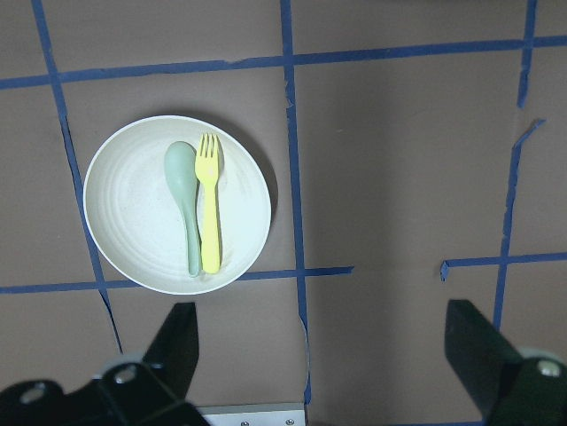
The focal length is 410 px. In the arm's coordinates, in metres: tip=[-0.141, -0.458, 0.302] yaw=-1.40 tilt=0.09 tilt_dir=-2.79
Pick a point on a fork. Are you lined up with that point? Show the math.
Fork: at (208, 214)
Where the gripper would land: (302, 165)
Gap right in the image: about -0.103 m
Gap up in the image: about -0.048 m
Image right, in the arm's axes = (cos(yaw), sin(yaw)) = (cos(-1.40), sin(-1.40)) = (0.170, -0.985)
Image up, in the arm's axes = (-sin(yaw), cos(yaw)) = (0.985, 0.170)
Move = gap right * image right + gap up * image up = -0.103 * (0.170, -0.985) + (-0.048) * (0.985, 0.170) = (-0.065, 0.093) m
Target = tip + move = (-0.141, -0.458) + (-0.065, 0.093) = (-0.206, -0.365) m
Distance to move = sqrt((-0.065)^2 + 0.093^2) = 0.113 m
Lined up (within 0.02 m)? 0.113 >= 0.02, so no
